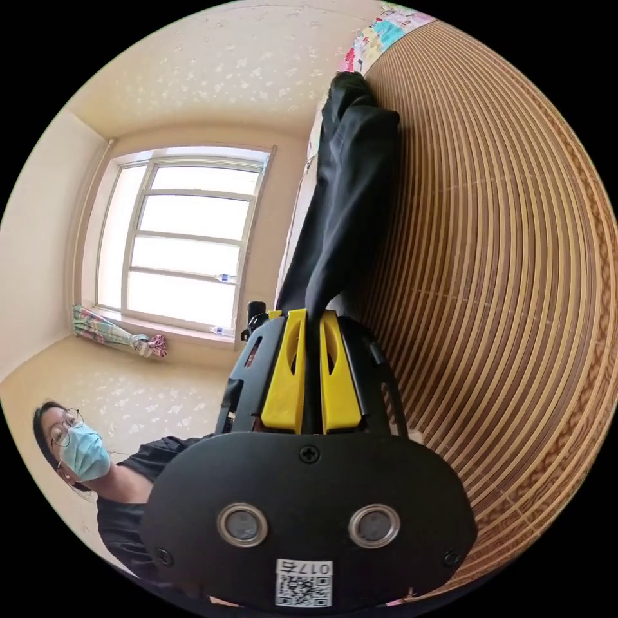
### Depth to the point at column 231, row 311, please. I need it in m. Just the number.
1.800

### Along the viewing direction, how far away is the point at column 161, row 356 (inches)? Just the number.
56.7

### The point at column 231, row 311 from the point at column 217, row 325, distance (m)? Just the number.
0.228

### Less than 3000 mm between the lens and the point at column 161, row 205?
Yes

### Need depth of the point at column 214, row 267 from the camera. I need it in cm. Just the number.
167.8

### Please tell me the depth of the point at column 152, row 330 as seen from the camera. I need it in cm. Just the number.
149.5

